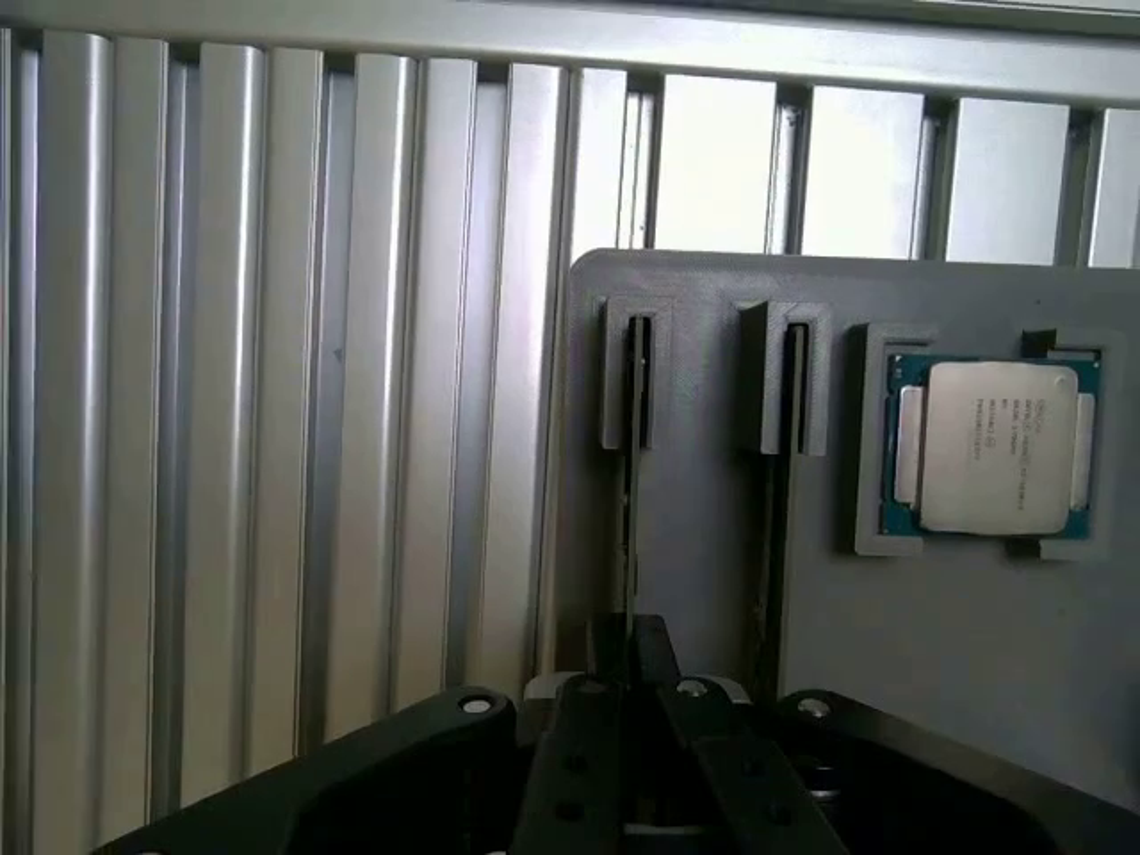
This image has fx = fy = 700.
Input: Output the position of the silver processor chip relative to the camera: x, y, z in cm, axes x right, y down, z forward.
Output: (10.5, 0.0, 16.9)
